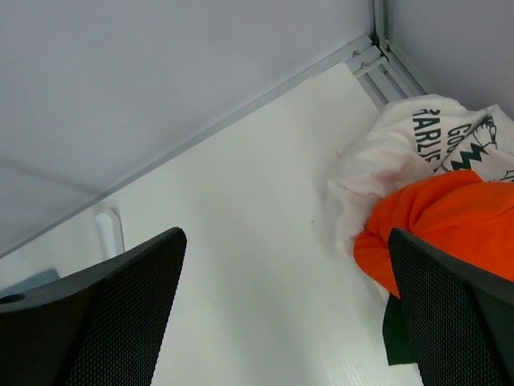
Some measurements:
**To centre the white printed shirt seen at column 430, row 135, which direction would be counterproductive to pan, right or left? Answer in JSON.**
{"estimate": "left"}

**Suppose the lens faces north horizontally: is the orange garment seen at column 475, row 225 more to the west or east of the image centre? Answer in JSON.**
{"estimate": "east"}

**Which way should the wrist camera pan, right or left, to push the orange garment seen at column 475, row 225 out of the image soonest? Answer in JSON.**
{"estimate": "left"}

